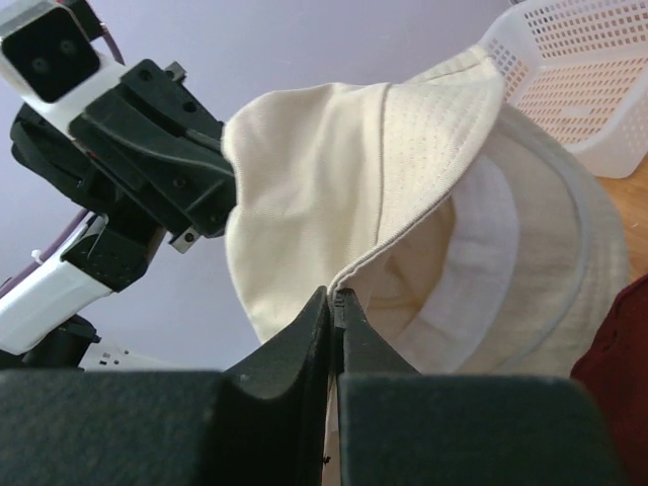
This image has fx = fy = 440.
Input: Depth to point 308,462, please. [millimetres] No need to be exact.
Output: 71
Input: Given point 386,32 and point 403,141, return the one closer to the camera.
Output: point 403,141
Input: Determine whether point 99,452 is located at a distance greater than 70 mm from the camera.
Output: no
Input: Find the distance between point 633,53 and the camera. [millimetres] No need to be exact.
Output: 540
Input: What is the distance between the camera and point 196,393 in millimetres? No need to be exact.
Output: 34
